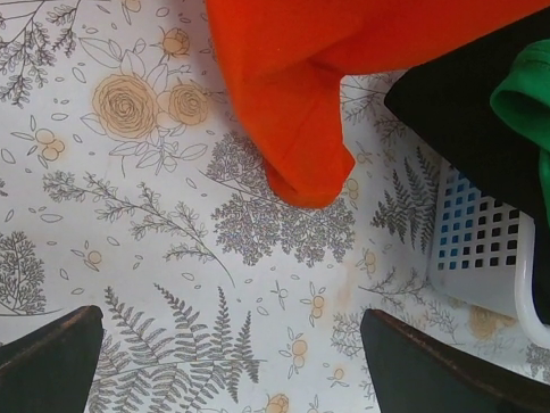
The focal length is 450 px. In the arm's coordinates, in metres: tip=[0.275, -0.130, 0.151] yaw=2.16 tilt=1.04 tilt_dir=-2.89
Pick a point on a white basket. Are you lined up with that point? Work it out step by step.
White basket: pixel (483, 232)
Going straight down, the gripper lands at: (124, 308)
Gap right in the image ≈ 0.243 m
Gap up in the image ≈ 0.054 m
Image right, in the arm's axes = (cos(yaw), sin(yaw)) = (cos(2.16), sin(2.16)) = (-0.556, 0.831)
Image up, in the arm's axes = (-sin(yaw), cos(yaw)) = (-0.831, -0.556)
Move = gap right * image right + gap up * image up = 0.243 * (-0.556, 0.831) + 0.054 * (-0.831, -0.556) = (-0.180, 0.172) m
Target = tip + move = (0.275, -0.130) + (-0.180, 0.172) = (0.095, 0.042) m
Distance to move = sqrt((-0.180)^2 + 0.172^2) = 0.249 m
Lined up (within 0.02 m)? 0.249 >= 0.02, so no
